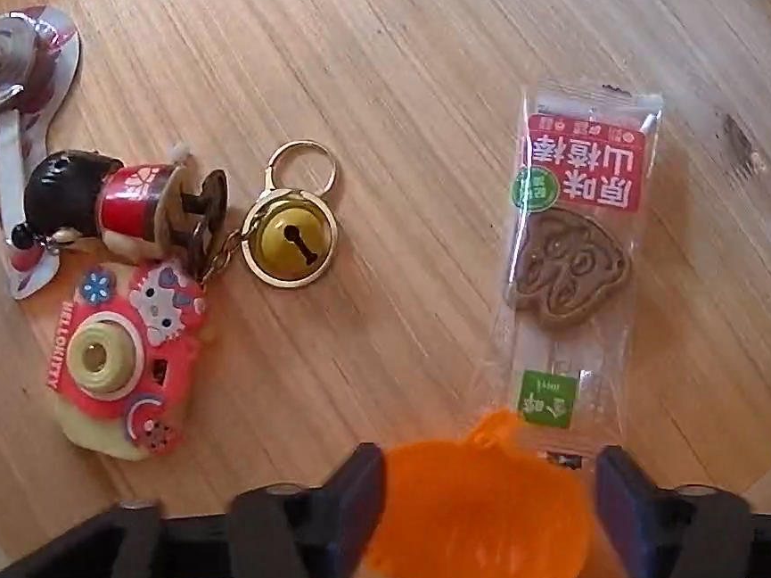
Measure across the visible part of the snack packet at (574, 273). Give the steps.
True size ≈ 4.0 cm
Endpoints: (504, 265), (633, 281)
Size in the image = sqrt((633 - 504)^2 + (281 - 265)^2) = 130 px
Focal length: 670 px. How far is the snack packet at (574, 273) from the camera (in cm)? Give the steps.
Distance = focal length * true size / size in the image = 670 * 4.0 / 130 = 20.6 cm
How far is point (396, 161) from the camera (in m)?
0.203
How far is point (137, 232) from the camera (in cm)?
16.4
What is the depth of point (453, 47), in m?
0.206
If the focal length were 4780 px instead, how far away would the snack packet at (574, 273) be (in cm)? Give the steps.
Distance = focal length * true size / size in the image = 4780 * 4.0 / 130 = 147.1 cm
